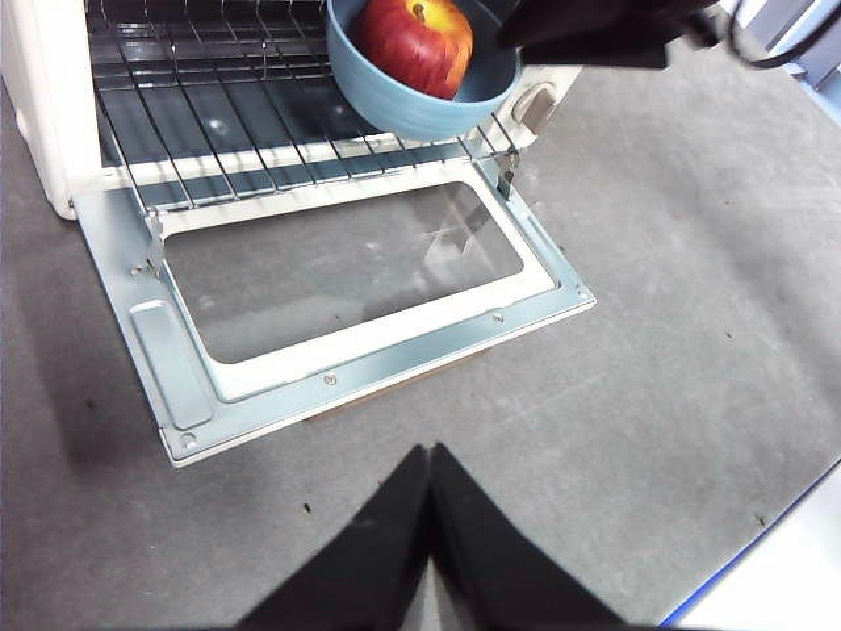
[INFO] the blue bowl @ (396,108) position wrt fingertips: left by 21 millimetres / up by 63 millimetres / forward by 260 millimetres
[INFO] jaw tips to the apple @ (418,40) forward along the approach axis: 264 millimetres
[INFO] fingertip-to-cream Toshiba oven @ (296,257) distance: 307 millimetres
